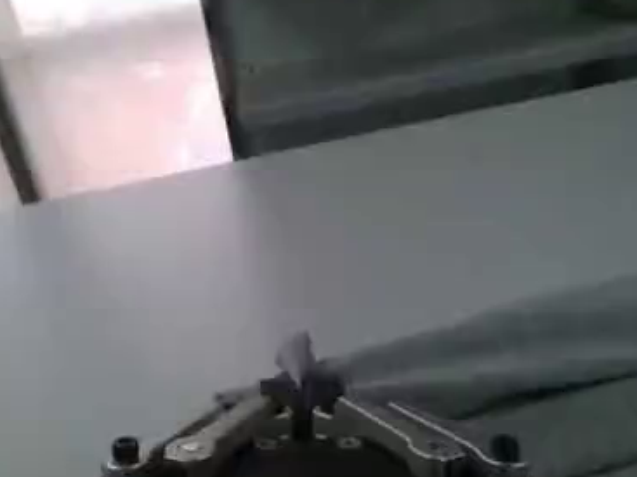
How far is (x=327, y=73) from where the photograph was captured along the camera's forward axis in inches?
51.22

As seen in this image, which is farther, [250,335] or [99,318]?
[99,318]

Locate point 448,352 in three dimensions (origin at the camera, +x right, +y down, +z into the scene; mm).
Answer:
(60, 53, 273)

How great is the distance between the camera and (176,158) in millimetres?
1720

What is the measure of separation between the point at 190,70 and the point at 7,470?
150.4 cm

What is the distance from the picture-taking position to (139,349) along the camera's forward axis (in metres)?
0.33

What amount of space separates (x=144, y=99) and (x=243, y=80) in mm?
409

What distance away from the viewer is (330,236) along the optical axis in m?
0.43

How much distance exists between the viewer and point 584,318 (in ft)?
0.96

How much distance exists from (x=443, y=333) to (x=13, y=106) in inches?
67.16

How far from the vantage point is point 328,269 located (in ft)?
1.26

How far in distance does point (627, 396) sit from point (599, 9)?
1.48 m

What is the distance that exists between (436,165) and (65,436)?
381 mm

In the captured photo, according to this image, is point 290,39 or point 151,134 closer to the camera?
point 290,39

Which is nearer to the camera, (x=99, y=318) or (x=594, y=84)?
(x=99, y=318)

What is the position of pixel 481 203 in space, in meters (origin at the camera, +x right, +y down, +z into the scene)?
(0.120, -0.026, 0.440)

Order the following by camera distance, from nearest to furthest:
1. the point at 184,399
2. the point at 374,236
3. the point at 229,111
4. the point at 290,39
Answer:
1. the point at 184,399
2. the point at 374,236
3. the point at 229,111
4. the point at 290,39

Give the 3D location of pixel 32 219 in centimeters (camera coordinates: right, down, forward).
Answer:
(-29.8, -2.0, 56.9)

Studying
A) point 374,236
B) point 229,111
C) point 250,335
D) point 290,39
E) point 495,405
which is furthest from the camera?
point 290,39

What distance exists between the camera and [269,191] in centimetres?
53.5

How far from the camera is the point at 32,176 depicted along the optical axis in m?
1.71

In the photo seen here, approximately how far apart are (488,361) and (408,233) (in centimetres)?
15.3

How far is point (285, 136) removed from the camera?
1483 mm
